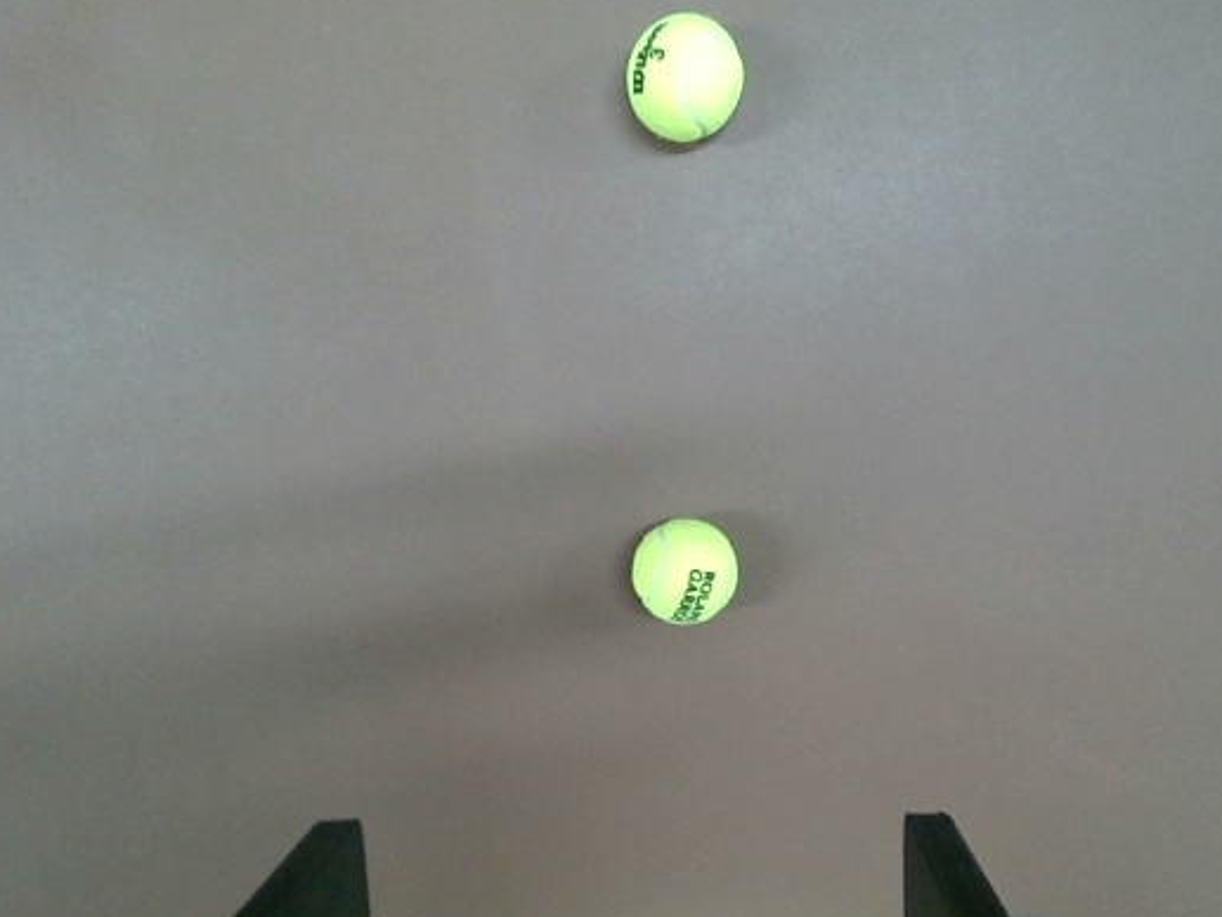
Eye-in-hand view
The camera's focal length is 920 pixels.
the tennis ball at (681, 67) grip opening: 0.07 m
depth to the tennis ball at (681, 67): 0.51 m
